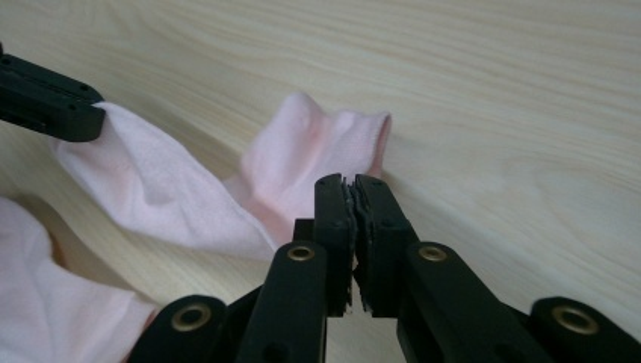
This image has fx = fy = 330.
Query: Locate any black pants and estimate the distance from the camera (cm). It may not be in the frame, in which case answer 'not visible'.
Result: not visible
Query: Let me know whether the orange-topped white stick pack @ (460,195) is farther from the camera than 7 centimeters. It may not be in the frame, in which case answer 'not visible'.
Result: not visible
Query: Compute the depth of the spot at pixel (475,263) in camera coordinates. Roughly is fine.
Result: Approximately 13 centimeters.
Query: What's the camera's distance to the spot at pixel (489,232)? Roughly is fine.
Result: Somewhere near 13 centimeters.
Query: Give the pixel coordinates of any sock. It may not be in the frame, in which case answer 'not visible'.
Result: (151,188)
